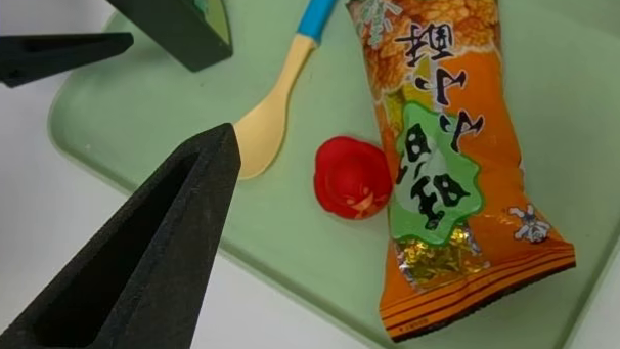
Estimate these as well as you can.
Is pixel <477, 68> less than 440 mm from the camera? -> yep
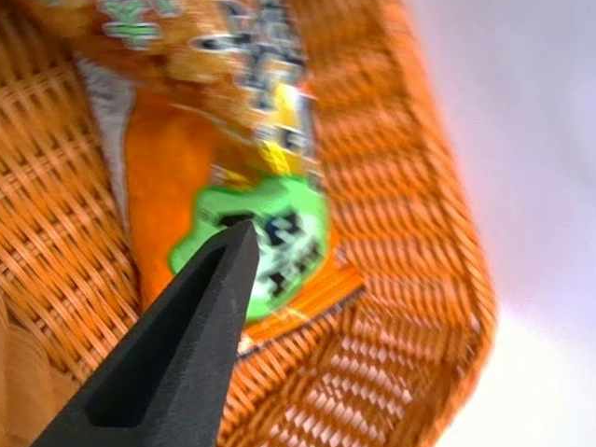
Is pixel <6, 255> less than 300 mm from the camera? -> yep
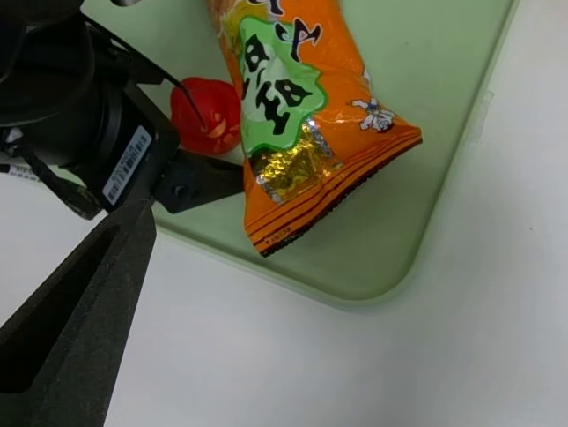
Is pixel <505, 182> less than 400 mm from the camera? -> yep
